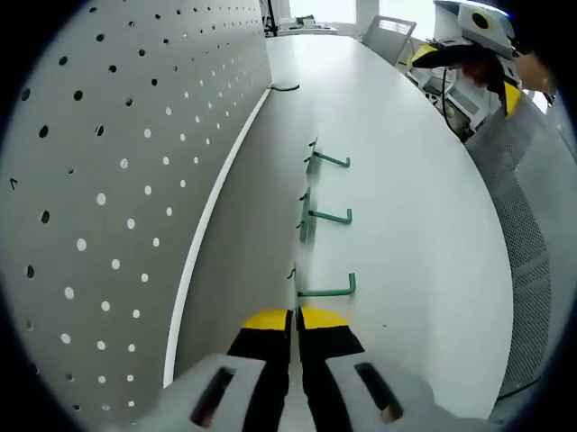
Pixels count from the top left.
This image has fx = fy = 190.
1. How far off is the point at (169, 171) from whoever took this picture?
About 11.3 centimetres
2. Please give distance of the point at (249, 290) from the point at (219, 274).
About 2.9 centimetres
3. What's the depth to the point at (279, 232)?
About 15.8 centimetres
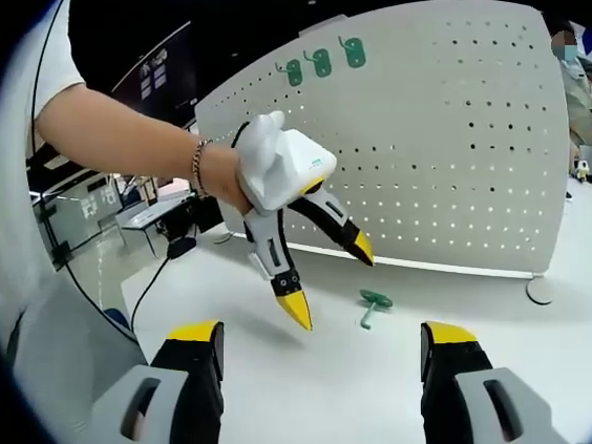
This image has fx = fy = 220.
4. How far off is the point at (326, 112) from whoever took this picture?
About 28.7 centimetres
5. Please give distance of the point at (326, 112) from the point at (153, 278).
About 53.2 centimetres
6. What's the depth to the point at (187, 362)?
About 6.8 centimetres
